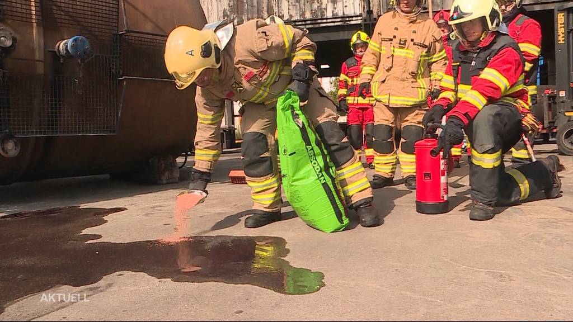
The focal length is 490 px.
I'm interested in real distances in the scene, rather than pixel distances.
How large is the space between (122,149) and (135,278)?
144 inches

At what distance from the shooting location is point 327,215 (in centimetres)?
329

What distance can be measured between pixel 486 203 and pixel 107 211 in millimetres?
3377

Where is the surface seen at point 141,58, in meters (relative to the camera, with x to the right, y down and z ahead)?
(-1.68, -1.18, 5.73)

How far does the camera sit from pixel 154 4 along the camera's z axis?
5914mm

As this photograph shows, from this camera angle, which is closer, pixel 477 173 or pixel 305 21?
pixel 477 173

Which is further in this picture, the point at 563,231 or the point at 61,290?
the point at 563,231

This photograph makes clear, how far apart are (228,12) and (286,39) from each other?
1080 cm

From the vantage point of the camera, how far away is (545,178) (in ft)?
13.2

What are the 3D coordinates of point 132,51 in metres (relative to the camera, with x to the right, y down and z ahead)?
(-1.76, -1.25, 5.66)

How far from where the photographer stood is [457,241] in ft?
9.67

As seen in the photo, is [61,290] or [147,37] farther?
[147,37]

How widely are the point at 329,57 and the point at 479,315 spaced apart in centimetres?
1566

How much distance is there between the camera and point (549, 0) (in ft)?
37.5

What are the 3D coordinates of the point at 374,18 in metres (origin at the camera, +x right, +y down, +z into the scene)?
(2.20, -3.57, 12.40)

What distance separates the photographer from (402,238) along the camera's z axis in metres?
3.08

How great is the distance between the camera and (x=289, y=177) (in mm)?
3260

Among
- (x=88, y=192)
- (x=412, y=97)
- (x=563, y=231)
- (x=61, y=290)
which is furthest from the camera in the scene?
(x=88, y=192)

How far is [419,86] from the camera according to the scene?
4.98m

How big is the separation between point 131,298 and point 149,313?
0.23 meters

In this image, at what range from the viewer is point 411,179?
16.6 feet

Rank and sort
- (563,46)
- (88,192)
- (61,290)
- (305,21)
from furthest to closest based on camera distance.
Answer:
(305,21)
(563,46)
(88,192)
(61,290)

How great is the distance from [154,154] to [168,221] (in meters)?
2.57
